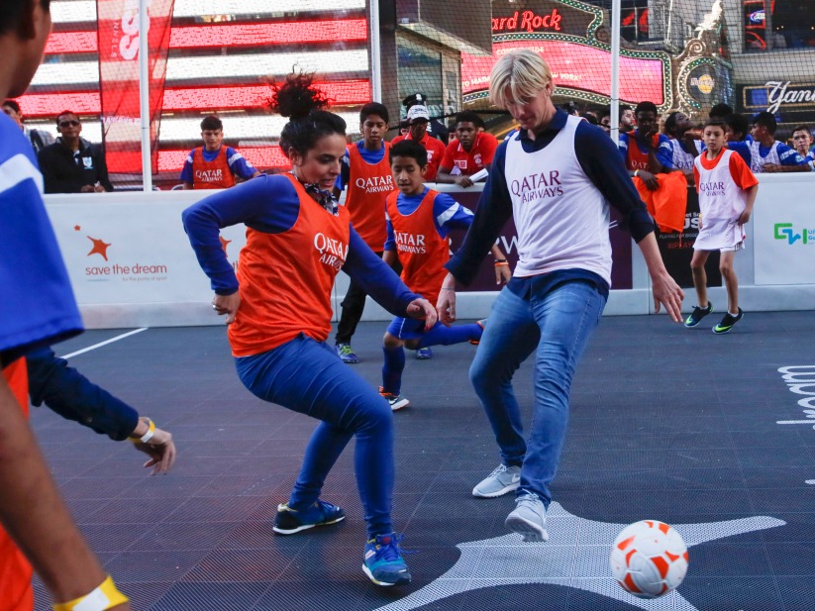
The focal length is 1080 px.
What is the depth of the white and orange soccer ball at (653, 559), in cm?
332.2
